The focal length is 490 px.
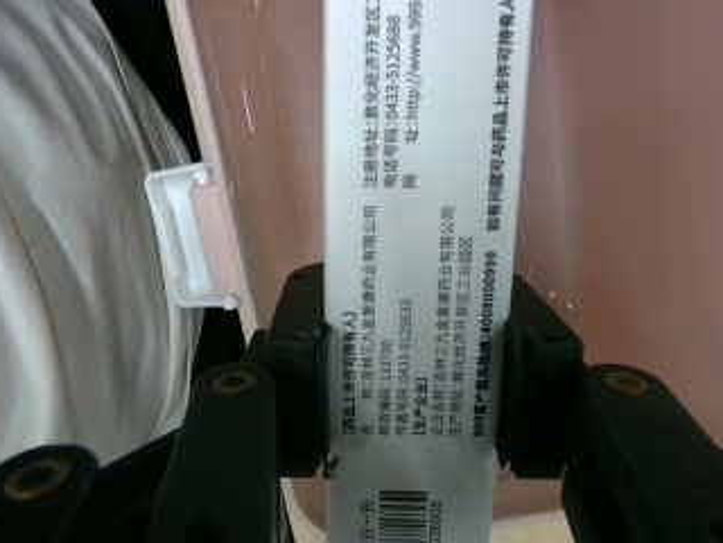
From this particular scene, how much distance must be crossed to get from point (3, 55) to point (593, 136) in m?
0.285

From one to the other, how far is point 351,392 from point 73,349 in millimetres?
231

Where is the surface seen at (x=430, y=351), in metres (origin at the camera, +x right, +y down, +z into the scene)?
(0.011, 0.012, 0.075)

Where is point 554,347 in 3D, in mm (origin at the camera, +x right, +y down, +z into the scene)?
(27, 11, 68)

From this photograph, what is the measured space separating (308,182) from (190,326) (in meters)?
0.132

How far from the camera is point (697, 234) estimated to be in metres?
0.170

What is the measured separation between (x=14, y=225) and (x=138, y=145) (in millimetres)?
82

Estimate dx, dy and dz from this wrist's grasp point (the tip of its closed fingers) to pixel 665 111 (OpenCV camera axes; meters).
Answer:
(0.103, -0.066, 0.065)

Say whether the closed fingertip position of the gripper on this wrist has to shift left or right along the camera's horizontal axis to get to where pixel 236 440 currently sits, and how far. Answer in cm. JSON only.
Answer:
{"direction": "left", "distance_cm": 2.2}

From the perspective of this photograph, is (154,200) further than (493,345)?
Yes

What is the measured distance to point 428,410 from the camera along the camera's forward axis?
7.8 cm

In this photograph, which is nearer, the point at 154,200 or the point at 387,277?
the point at 387,277

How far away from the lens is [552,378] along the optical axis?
6.9cm

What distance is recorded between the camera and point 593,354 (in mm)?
250

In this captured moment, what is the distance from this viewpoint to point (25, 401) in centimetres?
23.7

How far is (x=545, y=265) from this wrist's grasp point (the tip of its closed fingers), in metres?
0.183

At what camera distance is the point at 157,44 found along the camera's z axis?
0.297m

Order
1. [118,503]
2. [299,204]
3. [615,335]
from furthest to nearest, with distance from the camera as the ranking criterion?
1. [299,204]
2. [615,335]
3. [118,503]

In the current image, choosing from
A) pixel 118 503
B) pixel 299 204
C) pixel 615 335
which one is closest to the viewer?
pixel 118 503

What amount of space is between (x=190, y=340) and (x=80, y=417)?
7.7cm

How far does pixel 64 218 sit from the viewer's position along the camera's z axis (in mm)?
239

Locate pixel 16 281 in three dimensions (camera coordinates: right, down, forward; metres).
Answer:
(-0.159, 0.005, 0.223)

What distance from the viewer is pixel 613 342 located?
0.230 metres

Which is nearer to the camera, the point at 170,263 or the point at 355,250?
the point at 355,250

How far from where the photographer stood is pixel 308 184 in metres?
0.258

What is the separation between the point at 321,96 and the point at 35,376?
19.8 cm

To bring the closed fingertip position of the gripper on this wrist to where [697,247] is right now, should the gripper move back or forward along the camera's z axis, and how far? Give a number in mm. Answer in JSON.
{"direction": "forward", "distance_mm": 59}
